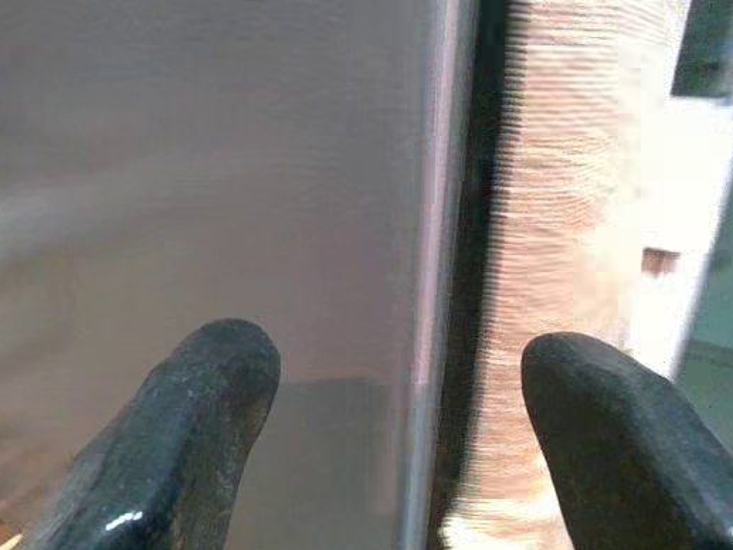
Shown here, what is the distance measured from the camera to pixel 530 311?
0.154 metres

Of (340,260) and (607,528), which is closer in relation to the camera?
(607,528)

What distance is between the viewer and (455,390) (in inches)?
6.69

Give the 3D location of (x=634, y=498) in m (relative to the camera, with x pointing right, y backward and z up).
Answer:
(0.031, -0.067, -0.026)

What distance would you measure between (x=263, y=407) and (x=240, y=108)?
0.102 m

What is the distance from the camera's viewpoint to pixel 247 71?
6.38 inches

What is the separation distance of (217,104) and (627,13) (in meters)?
0.109

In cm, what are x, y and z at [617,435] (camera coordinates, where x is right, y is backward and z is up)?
(3.1, -7.1, -2.0)

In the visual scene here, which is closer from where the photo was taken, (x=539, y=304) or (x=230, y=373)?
(x=230, y=373)

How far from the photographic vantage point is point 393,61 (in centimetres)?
14.4

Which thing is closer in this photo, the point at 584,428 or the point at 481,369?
the point at 584,428

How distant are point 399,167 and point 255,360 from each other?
0.079 meters

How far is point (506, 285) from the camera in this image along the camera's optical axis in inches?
6.02

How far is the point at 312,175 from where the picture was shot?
165 mm

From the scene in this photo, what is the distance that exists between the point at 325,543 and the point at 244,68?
171 millimetres

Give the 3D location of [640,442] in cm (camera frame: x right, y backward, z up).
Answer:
(3.2, -6.7, -2.0)

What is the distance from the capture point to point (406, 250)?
0.160m

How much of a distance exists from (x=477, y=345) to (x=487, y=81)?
0.228 ft

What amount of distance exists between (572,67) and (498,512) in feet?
0.434

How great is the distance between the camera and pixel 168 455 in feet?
0.198

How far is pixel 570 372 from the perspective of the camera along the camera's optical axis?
0.287ft
